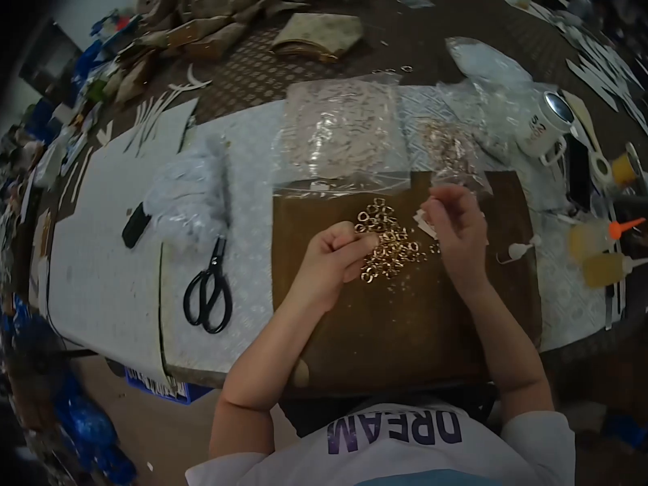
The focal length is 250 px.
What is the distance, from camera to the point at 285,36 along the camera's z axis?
18.80 inches

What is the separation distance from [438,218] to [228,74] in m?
0.66

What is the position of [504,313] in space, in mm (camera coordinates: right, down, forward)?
(228, 88, 247)

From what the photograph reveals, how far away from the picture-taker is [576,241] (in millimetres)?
319

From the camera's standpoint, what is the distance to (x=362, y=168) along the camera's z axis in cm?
40.4

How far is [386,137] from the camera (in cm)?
40.3

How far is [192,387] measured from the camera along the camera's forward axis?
0.85 metres

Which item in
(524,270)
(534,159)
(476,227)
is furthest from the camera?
(534,159)

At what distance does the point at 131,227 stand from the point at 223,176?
269 mm

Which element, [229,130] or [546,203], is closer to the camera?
[546,203]

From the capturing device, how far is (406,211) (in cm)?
37.1

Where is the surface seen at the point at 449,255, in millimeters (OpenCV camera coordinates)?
(138, 13, 252)

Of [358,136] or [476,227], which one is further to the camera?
[358,136]

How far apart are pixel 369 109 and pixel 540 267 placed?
439 mm

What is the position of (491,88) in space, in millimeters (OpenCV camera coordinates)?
(361, -351, 380)

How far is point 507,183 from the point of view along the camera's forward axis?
0.36m

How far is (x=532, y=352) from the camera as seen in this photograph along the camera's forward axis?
23.4 centimetres

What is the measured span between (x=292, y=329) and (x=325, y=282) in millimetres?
71

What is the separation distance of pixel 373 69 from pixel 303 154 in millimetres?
293

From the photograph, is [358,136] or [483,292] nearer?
[483,292]

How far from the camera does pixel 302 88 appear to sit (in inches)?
17.76

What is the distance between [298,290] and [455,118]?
17.53 inches

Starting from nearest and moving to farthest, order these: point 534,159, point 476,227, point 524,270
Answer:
point 476,227 < point 524,270 < point 534,159
